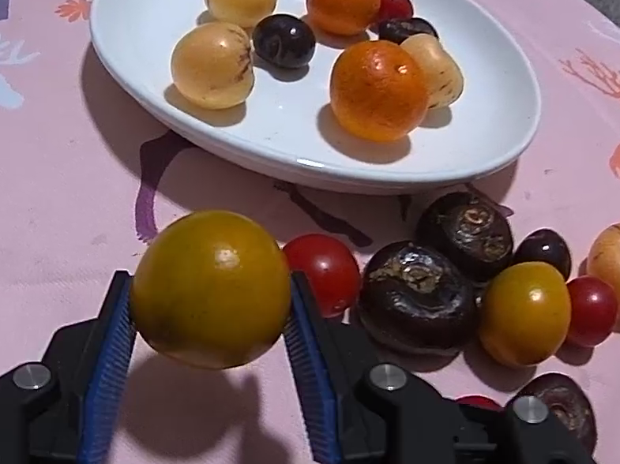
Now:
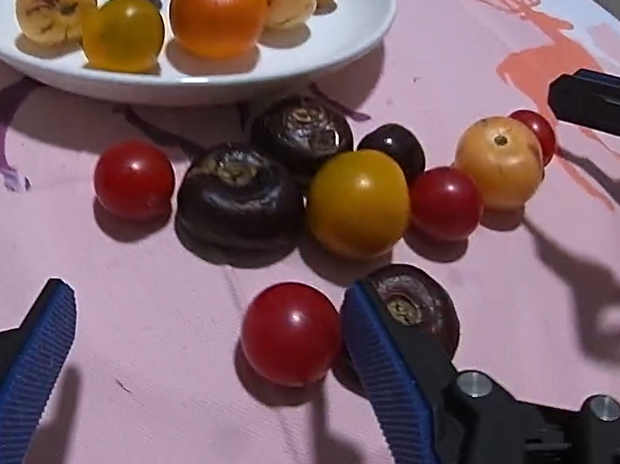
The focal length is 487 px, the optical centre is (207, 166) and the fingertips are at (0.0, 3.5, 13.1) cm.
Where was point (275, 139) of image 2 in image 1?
[450, 241]
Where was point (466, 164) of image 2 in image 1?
[602, 270]
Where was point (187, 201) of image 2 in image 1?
[371, 303]
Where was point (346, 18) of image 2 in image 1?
[490, 104]
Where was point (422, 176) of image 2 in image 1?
[571, 284]
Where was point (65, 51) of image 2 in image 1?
[233, 118]
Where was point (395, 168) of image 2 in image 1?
[561, 281]
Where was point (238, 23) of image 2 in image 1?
[406, 107]
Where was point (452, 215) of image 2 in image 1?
[593, 323]
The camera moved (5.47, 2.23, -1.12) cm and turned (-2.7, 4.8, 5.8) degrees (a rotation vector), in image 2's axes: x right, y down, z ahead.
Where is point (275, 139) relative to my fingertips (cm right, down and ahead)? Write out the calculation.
Match in image 1: (450, 241)
Lens distortion: too large to triangulate
Estimated depth ≈ 19.0 cm
Right of the camera = (x - centre x) · depth / focal length = (275 - 207) · 19.0 / 487 = 2.7 cm
Down from the camera = (y - centre y) · depth / focal length = (139 - 166) · 19.0 / 487 = -1.1 cm
Offset = (right, down, depth) - fingertips = (2.7, -1.1, 19.0) - (0.0, 3.5, 13.1) = (2.7, -4.6, 5.9) cm
Between the fingers? no
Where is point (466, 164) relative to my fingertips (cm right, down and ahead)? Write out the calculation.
Match in image 1: (602, 270)
Lens distortion: too large to triangulate
Estimated depth ≈ 18.7 cm
Right of the camera ≈ 11.1 cm
Down from the camera ≈ -0.1 cm
Offset = (right, down, depth) - fingertips = (11.1, -0.1, 18.7) - (0.0, 3.5, 13.1) = (11.1, -3.6, 5.6) cm
Between the fingers? no
